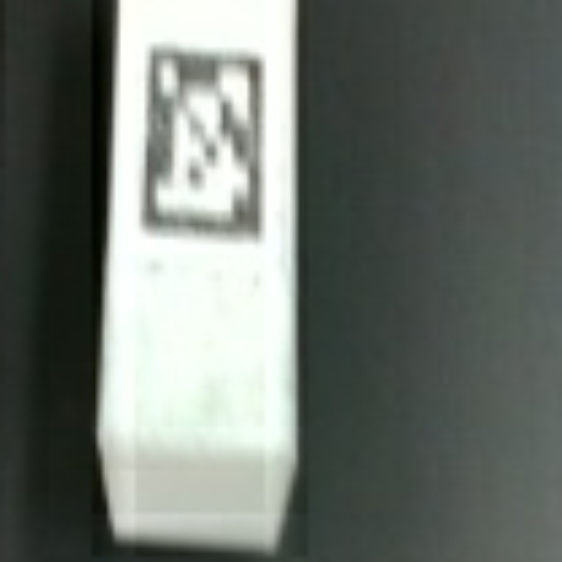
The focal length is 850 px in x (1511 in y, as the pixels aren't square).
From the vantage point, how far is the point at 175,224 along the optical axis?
13.4cm

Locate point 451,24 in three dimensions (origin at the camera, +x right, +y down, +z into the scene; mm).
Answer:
(36, -31, 188)

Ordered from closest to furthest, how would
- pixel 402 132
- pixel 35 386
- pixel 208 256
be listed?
pixel 208 256 < pixel 35 386 < pixel 402 132

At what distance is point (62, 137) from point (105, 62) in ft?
0.044

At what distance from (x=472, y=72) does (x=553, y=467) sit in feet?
0.163

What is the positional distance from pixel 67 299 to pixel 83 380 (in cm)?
1.0

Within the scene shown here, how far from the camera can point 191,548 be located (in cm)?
15.5

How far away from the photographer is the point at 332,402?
16.5 cm

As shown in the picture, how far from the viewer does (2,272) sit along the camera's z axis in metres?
0.164

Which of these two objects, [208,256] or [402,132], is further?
[402,132]

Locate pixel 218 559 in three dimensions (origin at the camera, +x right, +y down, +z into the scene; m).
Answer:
(-0.011, 0.029, 0.155)

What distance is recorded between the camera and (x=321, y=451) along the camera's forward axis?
6.39 inches

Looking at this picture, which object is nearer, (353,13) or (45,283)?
(45,283)

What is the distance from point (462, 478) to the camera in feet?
0.538

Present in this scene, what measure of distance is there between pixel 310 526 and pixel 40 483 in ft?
0.166

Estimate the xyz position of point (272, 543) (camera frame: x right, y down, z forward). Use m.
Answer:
(-0.001, 0.027, 0.154)

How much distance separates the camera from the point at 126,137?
0.137 meters

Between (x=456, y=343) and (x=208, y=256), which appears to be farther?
(x=456, y=343)

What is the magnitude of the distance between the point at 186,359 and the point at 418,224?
0.211ft

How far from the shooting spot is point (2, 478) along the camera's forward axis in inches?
6.06

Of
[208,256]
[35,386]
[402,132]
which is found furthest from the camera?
[402,132]

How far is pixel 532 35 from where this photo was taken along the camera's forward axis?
0.623 ft
